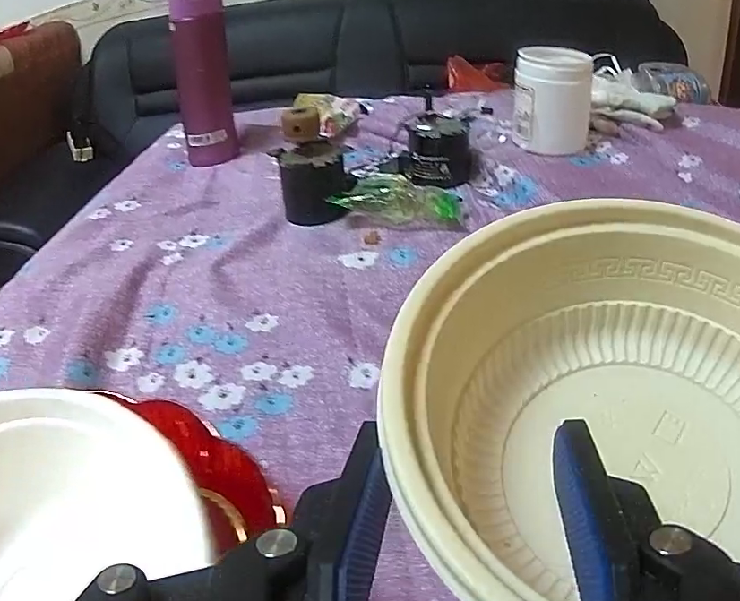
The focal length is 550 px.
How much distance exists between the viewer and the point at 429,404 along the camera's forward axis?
0.413 feet

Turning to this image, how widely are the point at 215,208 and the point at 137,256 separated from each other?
0.103 metres

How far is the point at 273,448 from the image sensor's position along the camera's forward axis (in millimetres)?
274

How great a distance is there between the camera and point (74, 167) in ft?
4.544

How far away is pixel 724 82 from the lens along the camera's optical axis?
4.688 ft

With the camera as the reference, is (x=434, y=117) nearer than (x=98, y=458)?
No

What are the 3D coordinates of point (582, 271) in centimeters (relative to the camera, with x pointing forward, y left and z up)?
(16.6, -6.8, 0.9)

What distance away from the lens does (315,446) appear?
0.274m

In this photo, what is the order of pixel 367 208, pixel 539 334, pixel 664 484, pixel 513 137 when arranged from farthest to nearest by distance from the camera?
pixel 513 137 → pixel 367 208 → pixel 539 334 → pixel 664 484

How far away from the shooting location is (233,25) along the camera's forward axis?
4.770 ft

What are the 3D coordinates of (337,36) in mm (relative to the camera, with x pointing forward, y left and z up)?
(1432, 117, 739)

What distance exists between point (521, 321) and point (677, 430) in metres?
0.063

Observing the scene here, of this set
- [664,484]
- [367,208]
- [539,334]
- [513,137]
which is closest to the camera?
[664,484]

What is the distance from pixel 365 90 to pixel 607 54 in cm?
71.6

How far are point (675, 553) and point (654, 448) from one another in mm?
92

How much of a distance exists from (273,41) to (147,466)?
1.516 metres

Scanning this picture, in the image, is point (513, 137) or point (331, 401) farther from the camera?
point (513, 137)

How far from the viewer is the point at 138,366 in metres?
0.333

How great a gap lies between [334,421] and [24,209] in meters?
1.296

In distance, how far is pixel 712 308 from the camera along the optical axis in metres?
0.158

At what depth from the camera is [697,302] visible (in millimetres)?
161

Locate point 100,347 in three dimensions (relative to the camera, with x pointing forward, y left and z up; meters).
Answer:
(0.340, 0.184, -0.032)

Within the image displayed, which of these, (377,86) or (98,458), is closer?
(98,458)
